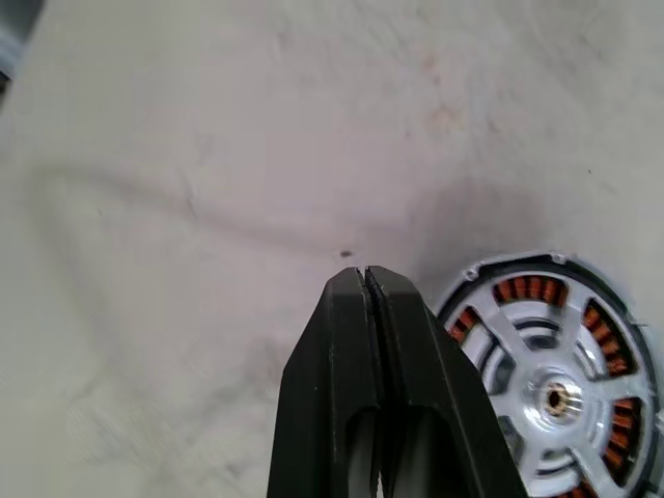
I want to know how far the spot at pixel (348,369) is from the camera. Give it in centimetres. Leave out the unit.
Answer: 6
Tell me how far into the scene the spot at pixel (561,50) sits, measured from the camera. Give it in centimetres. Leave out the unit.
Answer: 19
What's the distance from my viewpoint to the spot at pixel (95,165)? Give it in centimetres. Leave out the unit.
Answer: 14
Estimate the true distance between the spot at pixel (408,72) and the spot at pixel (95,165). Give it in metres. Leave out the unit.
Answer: 0.13
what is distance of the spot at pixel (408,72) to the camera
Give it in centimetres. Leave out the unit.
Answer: 17
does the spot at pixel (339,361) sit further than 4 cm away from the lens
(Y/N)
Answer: Y
